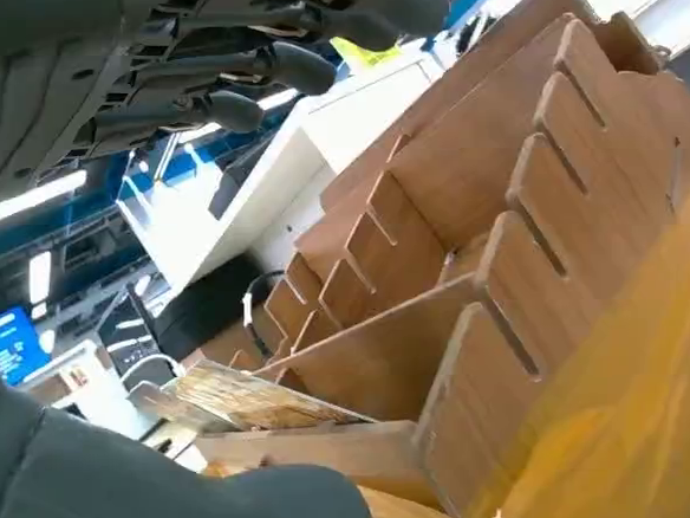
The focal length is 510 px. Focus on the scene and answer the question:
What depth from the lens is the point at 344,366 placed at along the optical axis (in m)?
0.15

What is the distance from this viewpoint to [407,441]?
91 mm

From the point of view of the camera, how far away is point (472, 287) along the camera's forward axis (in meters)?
0.10

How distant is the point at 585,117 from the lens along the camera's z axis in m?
0.13

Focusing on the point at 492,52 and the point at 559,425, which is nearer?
the point at 559,425

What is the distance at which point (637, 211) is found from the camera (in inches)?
5.17

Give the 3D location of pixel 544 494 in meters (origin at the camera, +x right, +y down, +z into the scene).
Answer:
(0.037, 0.044, 0.095)

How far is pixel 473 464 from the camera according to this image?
9.0 centimetres

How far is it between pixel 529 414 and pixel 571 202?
51 mm

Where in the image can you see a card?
[249, 396]

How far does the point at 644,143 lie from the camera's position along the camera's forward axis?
0.464ft

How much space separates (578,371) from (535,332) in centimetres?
1.4

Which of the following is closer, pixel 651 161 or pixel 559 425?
pixel 559 425

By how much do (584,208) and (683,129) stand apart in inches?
2.37

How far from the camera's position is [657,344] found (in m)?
0.12

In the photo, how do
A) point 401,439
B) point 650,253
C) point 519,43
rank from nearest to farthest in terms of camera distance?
1. point 401,439
2. point 650,253
3. point 519,43

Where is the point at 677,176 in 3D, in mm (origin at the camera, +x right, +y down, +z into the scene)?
(93, -23, 145)
